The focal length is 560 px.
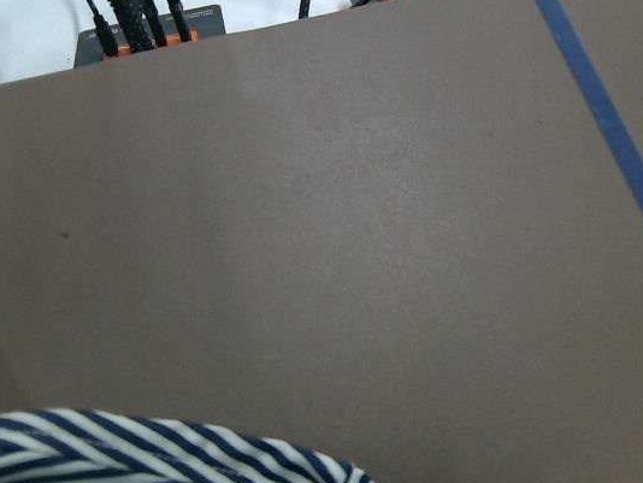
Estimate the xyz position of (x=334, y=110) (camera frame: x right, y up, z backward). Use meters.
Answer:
(0.005, 0.054, -0.228)

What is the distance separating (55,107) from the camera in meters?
0.233

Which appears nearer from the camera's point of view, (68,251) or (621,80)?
(68,251)

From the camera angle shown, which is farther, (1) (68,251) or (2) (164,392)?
(1) (68,251)

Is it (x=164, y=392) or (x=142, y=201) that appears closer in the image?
(x=164, y=392)

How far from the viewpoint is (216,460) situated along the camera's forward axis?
0.175m

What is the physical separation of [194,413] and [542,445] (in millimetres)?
112

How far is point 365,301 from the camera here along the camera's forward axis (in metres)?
0.197

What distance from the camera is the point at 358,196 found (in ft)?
0.699

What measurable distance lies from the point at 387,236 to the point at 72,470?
0.423ft

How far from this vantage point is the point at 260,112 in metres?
0.229

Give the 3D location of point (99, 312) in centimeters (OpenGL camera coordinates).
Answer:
(-7.9, -2.5, -19.8)

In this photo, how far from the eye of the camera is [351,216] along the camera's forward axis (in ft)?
0.689

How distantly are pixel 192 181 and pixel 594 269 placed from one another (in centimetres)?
15.3

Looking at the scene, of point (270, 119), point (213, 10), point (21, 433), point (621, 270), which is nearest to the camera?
point (21, 433)

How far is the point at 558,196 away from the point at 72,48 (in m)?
0.325

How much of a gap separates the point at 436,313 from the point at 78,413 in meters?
0.123

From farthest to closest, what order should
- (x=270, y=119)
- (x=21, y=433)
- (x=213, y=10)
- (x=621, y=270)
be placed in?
(x=213, y=10), (x=270, y=119), (x=621, y=270), (x=21, y=433)

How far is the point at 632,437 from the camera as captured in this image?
0.177m

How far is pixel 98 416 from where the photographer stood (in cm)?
18.0

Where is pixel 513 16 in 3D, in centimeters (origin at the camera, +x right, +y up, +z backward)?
(8.5, 10.0, -24.5)

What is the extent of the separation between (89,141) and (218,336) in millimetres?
99

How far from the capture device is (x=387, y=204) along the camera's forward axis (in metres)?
0.211
